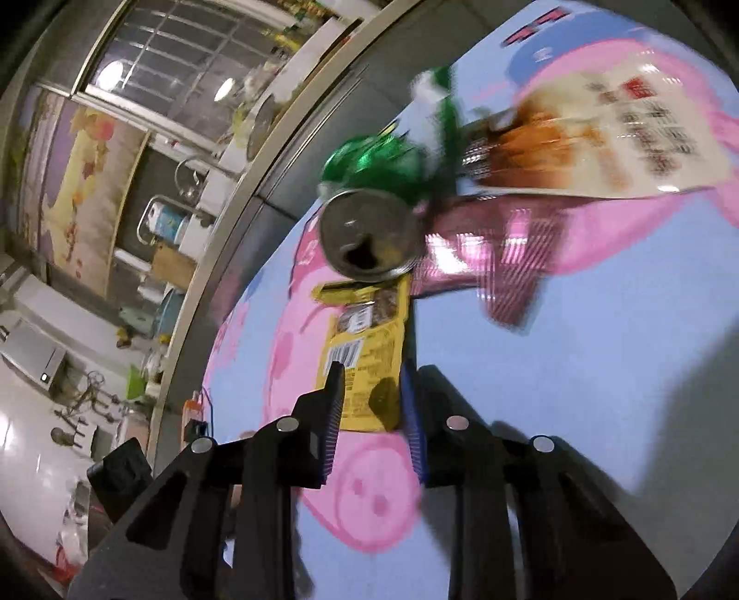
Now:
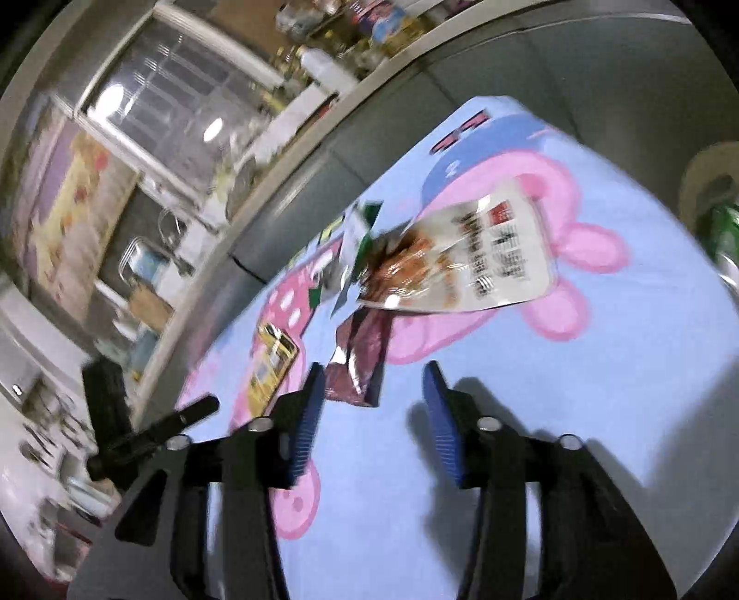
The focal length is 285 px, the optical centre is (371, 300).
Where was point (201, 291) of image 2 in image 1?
[225, 239]
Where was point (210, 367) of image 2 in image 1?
[240, 315]
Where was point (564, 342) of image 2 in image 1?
out of view
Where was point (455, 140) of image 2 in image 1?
[533, 32]
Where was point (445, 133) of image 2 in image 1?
[515, 28]
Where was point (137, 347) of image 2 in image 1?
[163, 309]
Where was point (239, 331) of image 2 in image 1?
[273, 271]
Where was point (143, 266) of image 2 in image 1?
[162, 225]
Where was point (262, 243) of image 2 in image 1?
[291, 177]
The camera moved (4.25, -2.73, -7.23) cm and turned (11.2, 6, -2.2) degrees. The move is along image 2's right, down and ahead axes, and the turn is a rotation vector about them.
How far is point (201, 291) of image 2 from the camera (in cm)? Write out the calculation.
Match in image 1: (225, 239)
Lens distortion: too large to triangulate
Depth by eye: about 72.6 cm
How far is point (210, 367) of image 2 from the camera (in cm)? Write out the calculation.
Match in image 1: (240, 315)
Lens distortion: too large to triangulate
Depth by eye: about 55.9 cm
